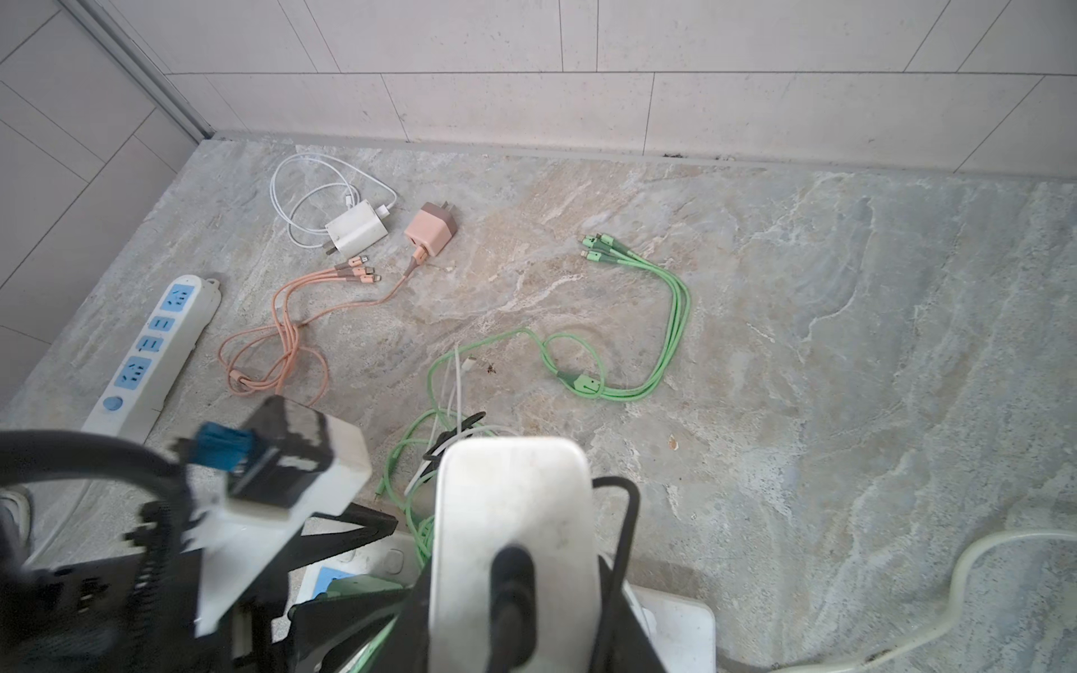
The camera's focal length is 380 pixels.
[request] Suppose you trimmed away the left half of the picture. Would most of the white wall adapter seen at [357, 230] remain?
[A] yes
[B] no
[reply] [B]
[request] Which side of the image centre has room free of the white wall adapter, right or left?
[A] left
[B] right
[reply] [B]
